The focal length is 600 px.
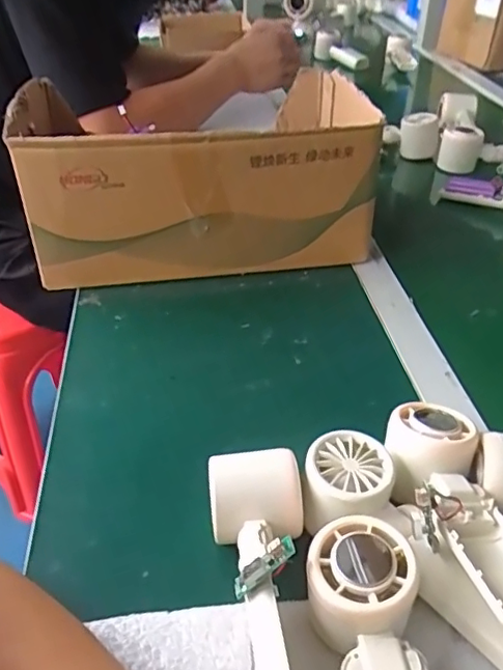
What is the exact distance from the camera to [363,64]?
140.9 centimetres

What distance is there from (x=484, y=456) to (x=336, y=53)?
1.27 metres

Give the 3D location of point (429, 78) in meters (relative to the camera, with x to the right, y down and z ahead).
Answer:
(0.453, -0.650, 1.543)

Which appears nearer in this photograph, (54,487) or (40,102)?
(54,487)

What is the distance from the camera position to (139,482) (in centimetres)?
42.7

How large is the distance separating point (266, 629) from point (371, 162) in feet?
1.49

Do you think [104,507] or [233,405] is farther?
[233,405]

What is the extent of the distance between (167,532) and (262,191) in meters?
0.35

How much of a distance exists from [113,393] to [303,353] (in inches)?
6.78

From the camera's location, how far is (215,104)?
36.87 inches

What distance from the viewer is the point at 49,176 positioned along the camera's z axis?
0.55 metres

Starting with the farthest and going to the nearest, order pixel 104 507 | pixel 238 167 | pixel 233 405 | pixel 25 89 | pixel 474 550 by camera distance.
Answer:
pixel 25 89 > pixel 238 167 > pixel 233 405 > pixel 104 507 > pixel 474 550

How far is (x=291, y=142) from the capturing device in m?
0.56

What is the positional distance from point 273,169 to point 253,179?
2.2 cm

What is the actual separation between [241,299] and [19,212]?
1.757 ft

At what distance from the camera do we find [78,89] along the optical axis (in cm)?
87.0

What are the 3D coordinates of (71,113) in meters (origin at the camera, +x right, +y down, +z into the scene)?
(-0.220, -0.269, 0.734)

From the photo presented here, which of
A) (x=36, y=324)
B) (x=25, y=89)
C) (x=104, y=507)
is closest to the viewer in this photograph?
(x=104, y=507)

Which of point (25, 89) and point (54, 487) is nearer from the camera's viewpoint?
point (54, 487)

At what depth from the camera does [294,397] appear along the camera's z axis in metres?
0.50

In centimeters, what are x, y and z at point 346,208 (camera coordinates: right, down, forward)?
(9.8, -13.0, 62.1)

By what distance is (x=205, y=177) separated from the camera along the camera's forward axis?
57.4cm

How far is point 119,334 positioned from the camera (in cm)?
56.4
